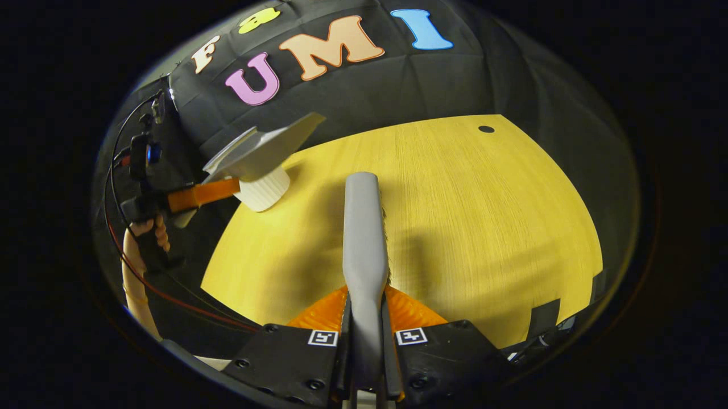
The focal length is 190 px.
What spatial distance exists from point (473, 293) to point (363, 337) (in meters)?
0.202

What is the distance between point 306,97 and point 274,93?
0.522ft

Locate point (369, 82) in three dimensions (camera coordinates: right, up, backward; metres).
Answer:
(0.019, 0.559, -0.552)

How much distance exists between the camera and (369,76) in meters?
0.530

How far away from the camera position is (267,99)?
580mm

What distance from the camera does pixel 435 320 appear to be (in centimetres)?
8.1

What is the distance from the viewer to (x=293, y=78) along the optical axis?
508 mm

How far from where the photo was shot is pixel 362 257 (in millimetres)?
115

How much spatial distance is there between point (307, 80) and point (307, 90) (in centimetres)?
5.4

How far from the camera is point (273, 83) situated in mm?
521

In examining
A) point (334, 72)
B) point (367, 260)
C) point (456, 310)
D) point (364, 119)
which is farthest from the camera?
point (364, 119)

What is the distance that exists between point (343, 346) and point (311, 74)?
83.4cm

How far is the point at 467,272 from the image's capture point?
22.5cm

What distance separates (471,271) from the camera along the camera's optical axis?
0.223 metres

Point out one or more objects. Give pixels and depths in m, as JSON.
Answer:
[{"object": "broom", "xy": [364, 238], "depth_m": 0.123}]

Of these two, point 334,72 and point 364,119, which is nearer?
point 334,72

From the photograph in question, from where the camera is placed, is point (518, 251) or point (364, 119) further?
point (364, 119)

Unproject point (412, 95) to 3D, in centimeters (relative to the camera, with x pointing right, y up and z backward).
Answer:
(19.6, 53.1, -60.0)
